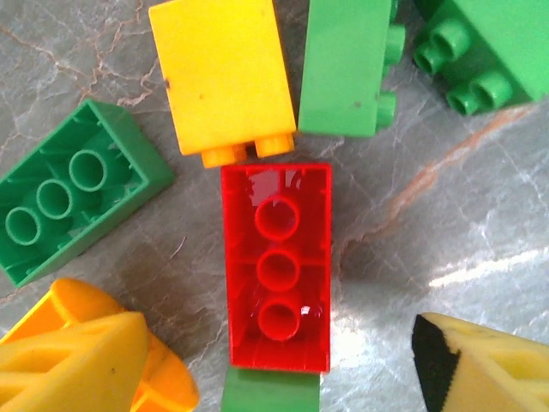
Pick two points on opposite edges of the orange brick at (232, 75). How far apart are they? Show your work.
True span ≈ 3.1 cm
Edge pixels: (167, 89), (285, 64)
Apparent span = sqrt((285 - 167)^2 + (89 - 64)^2) = 121 px
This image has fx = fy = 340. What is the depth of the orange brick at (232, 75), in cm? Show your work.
Depth = focal length * true span / apparent span = 340 * 3.1 / 121 = 8.7 cm
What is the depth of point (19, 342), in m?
0.076
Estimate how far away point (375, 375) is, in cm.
12.6
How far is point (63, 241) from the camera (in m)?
0.124
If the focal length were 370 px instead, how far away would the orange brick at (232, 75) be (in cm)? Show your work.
Depth = focal length * true span / apparent span = 370 * 3.1 / 121 = 9.5 cm
